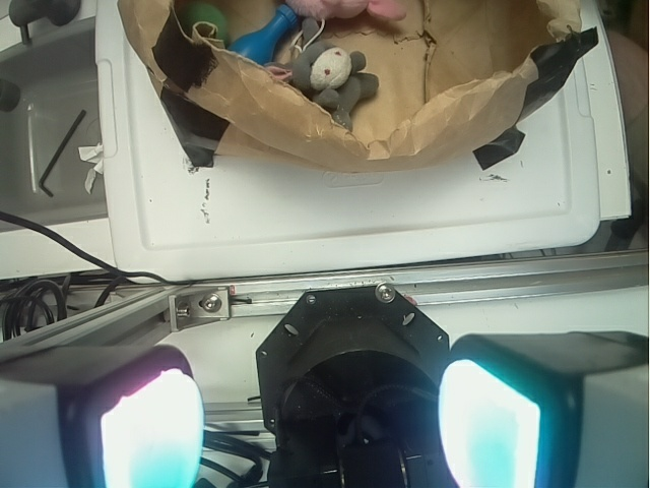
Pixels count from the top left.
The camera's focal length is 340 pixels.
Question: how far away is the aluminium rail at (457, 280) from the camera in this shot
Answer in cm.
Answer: 27.4 cm.

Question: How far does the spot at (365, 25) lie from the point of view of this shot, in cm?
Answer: 26.8 cm.

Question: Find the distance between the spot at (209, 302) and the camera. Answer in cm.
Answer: 28.0 cm.

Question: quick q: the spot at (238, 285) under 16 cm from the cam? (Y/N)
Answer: N.

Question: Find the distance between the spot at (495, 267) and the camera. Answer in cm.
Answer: 27.0 cm.

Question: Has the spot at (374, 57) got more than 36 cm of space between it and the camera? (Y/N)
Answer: N.

